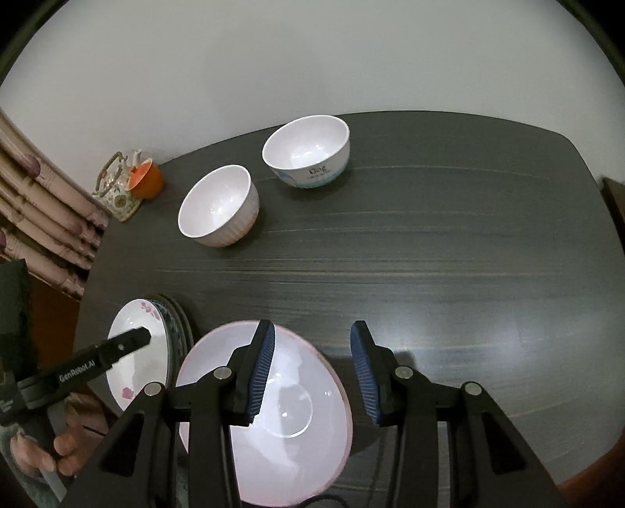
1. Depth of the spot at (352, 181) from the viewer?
12 inches.
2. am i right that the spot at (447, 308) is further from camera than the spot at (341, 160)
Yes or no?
no
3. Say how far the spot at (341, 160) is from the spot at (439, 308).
Close to 8 inches.
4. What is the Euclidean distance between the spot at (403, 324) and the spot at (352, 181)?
I'd say 8 inches.
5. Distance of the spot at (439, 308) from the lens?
8 inches or so.
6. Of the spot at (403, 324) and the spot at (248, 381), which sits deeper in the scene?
The spot at (403, 324) is further.
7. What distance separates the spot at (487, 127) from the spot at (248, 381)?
~19 inches
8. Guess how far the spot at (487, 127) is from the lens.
Estimated at 11 inches.
